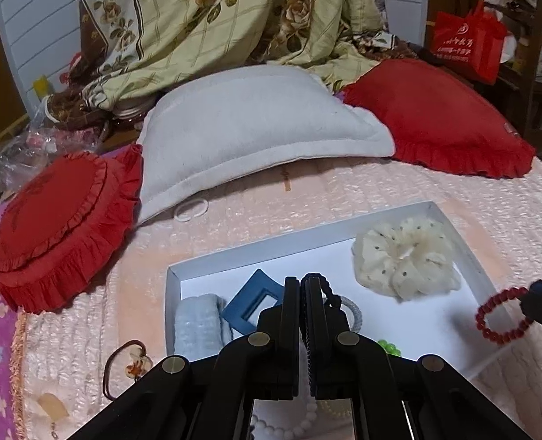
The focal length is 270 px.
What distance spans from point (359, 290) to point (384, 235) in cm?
6.7

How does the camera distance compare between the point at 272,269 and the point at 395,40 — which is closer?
the point at 272,269

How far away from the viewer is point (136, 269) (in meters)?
0.322

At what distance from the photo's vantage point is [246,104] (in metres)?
0.372

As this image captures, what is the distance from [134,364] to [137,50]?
0.844 meters

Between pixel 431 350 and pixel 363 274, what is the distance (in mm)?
113

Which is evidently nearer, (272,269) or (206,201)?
(272,269)

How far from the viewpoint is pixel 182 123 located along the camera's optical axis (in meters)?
0.378

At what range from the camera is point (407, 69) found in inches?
17.97

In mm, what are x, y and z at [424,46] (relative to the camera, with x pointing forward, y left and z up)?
(922, -680, 808)

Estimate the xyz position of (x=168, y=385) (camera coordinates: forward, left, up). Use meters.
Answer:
(0.059, 0.028, -0.043)

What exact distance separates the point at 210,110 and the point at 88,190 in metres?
0.216

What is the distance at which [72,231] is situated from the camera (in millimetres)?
301

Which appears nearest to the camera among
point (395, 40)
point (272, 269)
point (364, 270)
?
point (364, 270)

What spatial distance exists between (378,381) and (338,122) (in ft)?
1.185

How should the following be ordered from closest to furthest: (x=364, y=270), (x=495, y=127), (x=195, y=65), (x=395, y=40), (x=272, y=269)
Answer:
(x=364, y=270)
(x=272, y=269)
(x=495, y=127)
(x=195, y=65)
(x=395, y=40)

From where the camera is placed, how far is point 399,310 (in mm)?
253

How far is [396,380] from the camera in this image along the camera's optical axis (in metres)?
0.061

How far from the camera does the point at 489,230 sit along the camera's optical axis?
29.3cm

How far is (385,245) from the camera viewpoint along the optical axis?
27.3 centimetres

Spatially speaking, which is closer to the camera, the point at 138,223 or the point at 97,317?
the point at 97,317

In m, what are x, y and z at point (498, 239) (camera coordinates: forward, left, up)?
(0.281, -0.313, -0.028)

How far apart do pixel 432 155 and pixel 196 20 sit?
0.745 m
